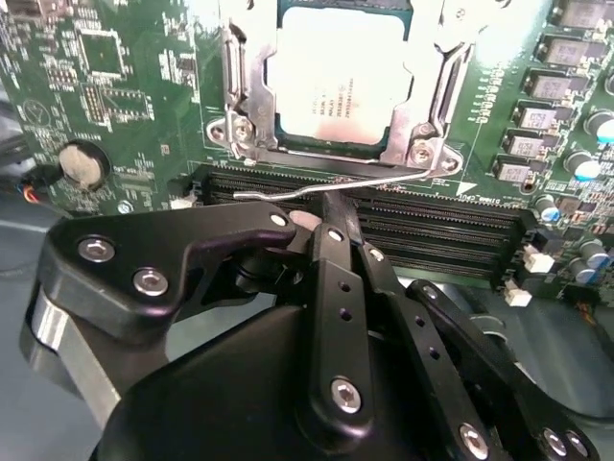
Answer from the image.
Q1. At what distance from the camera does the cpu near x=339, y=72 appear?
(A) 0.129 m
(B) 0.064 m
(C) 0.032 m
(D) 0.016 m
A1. A

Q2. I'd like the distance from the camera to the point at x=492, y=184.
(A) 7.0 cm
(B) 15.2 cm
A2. B

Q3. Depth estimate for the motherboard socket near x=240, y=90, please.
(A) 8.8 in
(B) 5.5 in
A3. B

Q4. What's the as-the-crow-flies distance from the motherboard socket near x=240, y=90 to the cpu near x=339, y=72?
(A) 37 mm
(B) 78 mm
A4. A

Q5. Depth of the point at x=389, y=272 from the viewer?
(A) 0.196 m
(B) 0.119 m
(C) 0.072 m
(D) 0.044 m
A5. B

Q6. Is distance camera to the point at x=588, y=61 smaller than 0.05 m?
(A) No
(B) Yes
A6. A

